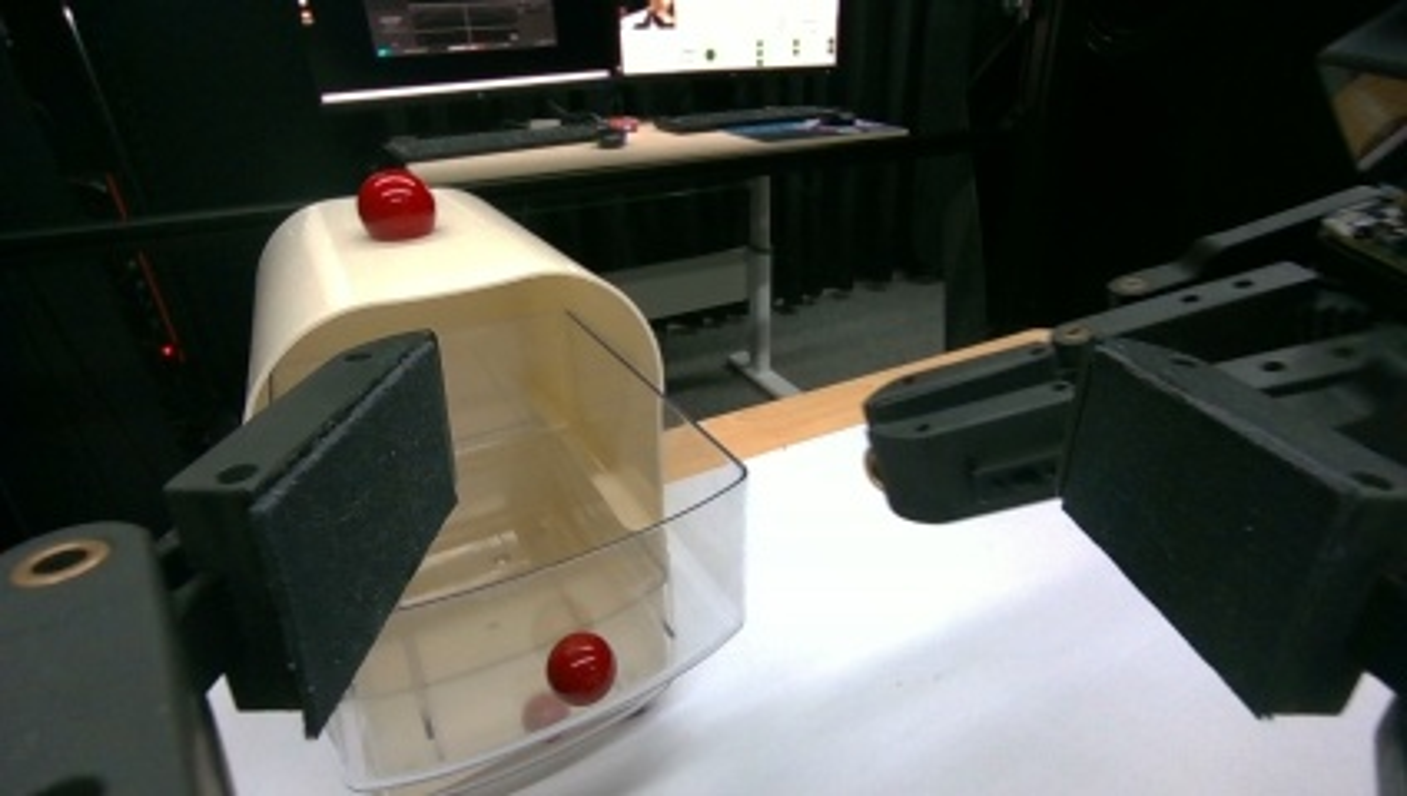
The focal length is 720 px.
camera-to-red knob at pixel (579,664) distance: 173mm.
the red knob at pixel (579,664) width across: 16mm.
